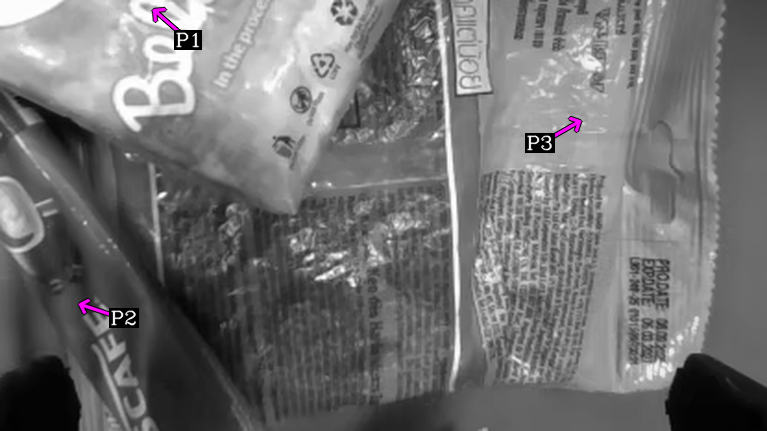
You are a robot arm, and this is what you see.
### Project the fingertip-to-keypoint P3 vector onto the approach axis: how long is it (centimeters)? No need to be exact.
7 cm

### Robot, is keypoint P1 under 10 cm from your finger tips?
Yes

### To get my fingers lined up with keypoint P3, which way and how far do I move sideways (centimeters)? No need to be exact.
Right 5 cm

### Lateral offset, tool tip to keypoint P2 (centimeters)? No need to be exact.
Left 6 cm

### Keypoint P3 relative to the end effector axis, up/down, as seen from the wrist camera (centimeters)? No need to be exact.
Up 2 cm

